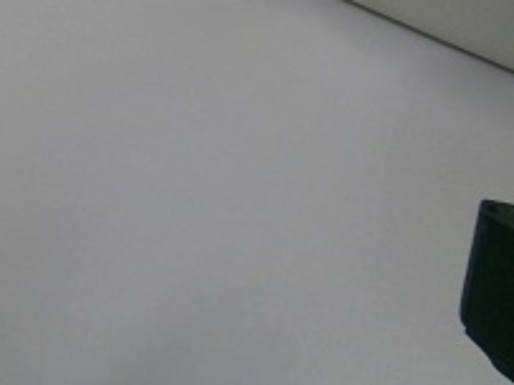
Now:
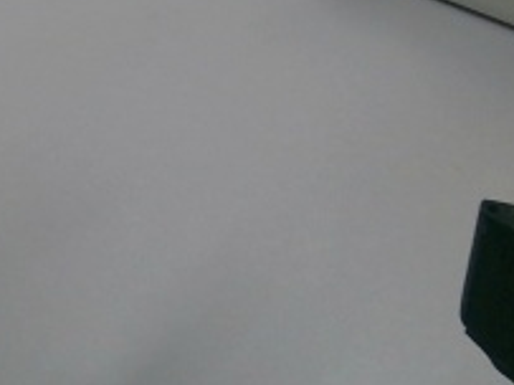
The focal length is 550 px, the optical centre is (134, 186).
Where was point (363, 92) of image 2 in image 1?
[382, 137]
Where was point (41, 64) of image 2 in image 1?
[80, 99]
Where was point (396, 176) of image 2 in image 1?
[410, 219]
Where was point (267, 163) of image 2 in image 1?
[288, 202]
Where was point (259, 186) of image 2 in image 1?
[280, 223]
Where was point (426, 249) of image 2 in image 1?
[437, 290]
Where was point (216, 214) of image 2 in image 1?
[239, 248]
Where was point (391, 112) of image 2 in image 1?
[408, 158]
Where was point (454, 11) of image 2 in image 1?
[473, 61]
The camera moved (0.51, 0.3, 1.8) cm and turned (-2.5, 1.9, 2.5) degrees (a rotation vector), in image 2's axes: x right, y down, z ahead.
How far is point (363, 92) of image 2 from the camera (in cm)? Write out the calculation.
Match in image 1: (382, 137)
Lens distortion: small
Without the rotation = (382, 137) rotated by (2.5, -1.9, -2.5) degrees = (359, 103)
Disparity in y = 103 - 92 = 11 px
Pixels from centre = 103 - 186 = -83 px
Depth = (focal length * move down - pixels from centre * move ahead) / disparity = (550 * 0.3 - (-83) * 1.8) / 11 = (165 - (-149.4)) / 11 = 314.4 / 11 = 28.6 cm
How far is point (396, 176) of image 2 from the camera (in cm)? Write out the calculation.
Match in image 1: (410, 219)
Lens distortion: small
Without the rotation = (410, 219) rotated by (2.5, -1.9, -2.5) degrees = (388, 183)
Disparity in x = 388 - 396 = -8 px, too small to triangulate
Depth ≈ 23.7 cm
